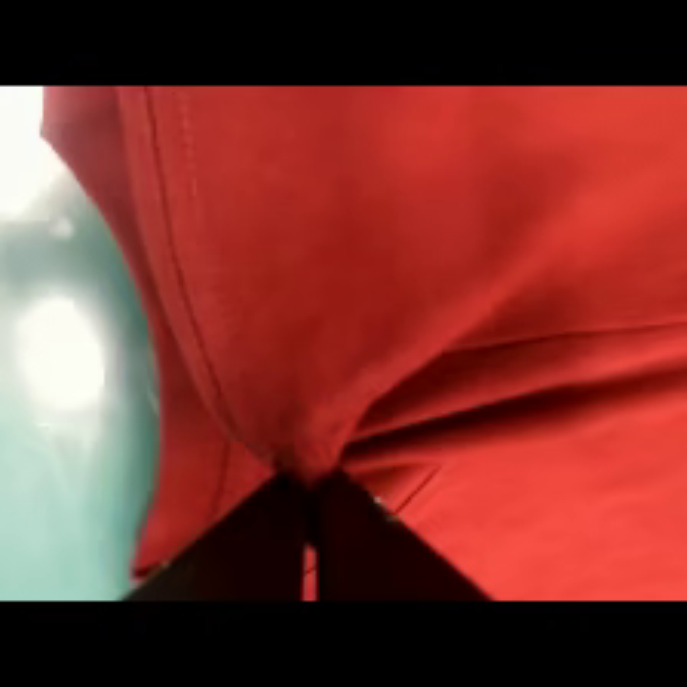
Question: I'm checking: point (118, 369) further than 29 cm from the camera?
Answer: No

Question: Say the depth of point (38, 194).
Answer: About 18.0 cm from the camera.

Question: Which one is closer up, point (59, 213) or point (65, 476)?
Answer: Looks like point (59, 213).

